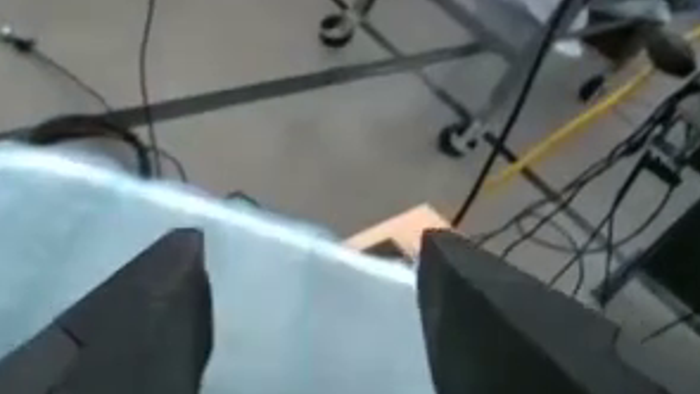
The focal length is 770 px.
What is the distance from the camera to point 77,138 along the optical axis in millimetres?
1824

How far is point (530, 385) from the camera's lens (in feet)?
0.258

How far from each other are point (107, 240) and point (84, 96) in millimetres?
1901

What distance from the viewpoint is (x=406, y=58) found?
2.900 meters

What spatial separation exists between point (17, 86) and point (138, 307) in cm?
200.0

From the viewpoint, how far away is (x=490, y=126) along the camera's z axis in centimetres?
257.5

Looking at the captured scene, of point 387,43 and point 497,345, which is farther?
point 387,43

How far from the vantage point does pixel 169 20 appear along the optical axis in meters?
2.392

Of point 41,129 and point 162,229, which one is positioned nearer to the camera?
point 162,229

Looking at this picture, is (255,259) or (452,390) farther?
(255,259)

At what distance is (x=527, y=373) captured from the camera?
3.10 inches

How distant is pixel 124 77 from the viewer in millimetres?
2097

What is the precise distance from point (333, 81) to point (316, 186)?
1.834 ft

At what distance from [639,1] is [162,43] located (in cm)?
160.7

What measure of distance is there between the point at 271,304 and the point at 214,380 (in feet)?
0.102

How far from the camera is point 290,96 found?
239.1cm

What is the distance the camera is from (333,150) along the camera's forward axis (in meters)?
2.278

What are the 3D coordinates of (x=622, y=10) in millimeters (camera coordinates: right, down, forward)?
(900, -626, 2659)

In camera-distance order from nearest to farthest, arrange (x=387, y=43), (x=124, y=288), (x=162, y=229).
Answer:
(x=124, y=288)
(x=162, y=229)
(x=387, y=43)

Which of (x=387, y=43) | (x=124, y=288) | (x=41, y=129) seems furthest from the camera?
(x=387, y=43)

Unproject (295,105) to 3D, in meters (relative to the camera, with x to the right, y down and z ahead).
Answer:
(-0.173, -0.282, 2.355)

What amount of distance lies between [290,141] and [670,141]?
4.723 ft

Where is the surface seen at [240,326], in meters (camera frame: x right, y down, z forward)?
(-0.031, 0.036, 0.214)
